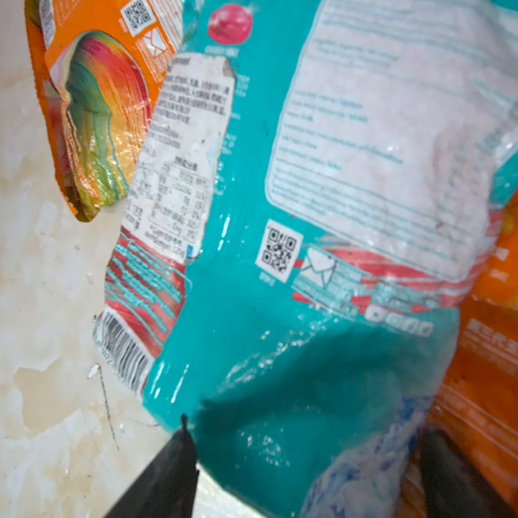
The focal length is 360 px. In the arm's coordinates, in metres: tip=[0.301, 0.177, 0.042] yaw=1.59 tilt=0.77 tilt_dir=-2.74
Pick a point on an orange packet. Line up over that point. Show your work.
Orange packet: pixel (95, 119)
Going straight down, the gripper lands at: (301, 447)
Error right in the image: about -0.093 m
Error up in the image: about 0.110 m
Image right, in the arm's axes = (cos(yaw), sin(yaw)) = (cos(1.59), sin(1.59)) = (-0.019, 1.000)
Image up, in the arm's axes = (-sin(yaw), cos(yaw)) = (-1.000, -0.019)
Move = error right * image right + error up * image up = -0.093 * (-0.019, 1.000) + 0.110 * (-1.000, -0.019) = (-0.108, -0.095) m
Goal = tip + move = (0.301, 0.177) + (-0.108, -0.095) = (0.193, 0.082) m
Length of the move = sqrt((-0.108)^2 + (-0.095)^2) = 0.144 m
Already lined up (within 0.02 m)? 0.144 >= 0.02, so no
